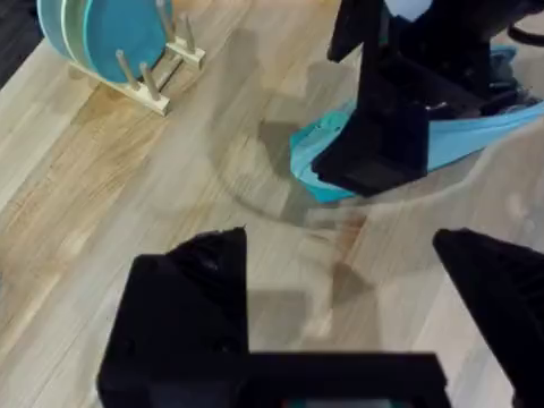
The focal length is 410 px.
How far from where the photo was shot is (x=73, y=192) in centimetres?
40.7

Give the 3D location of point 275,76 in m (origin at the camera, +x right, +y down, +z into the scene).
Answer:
(0.004, -0.140, 0.457)

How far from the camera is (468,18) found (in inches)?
8.22

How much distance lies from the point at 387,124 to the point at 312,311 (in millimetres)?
210

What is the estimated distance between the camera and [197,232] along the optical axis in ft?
1.327

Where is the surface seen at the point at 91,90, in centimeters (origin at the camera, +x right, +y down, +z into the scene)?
(-19.6, -12.3, 43.8)

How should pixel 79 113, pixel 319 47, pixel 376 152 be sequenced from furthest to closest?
pixel 319 47 > pixel 79 113 > pixel 376 152

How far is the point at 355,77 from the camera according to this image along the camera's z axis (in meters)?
0.463

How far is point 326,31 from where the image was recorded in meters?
0.476

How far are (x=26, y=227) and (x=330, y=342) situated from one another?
0.315 meters

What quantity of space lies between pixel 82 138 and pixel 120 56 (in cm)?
10.2

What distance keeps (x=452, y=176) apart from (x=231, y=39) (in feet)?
0.924

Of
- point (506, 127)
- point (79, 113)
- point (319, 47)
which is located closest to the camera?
point (506, 127)

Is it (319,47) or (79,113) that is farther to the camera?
(319,47)

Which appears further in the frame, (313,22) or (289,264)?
(313,22)

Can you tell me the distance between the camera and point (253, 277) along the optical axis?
39.7 centimetres

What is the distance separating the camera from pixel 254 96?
1.472 ft

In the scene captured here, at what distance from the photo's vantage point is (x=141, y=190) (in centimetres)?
41.2

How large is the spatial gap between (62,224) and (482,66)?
0.373 metres

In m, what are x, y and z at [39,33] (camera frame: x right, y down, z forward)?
(-0.837, -0.613, 1.445)

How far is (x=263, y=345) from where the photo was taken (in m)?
0.381

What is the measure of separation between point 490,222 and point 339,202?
0.500 feet

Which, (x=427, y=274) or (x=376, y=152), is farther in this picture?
(x=427, y=274)
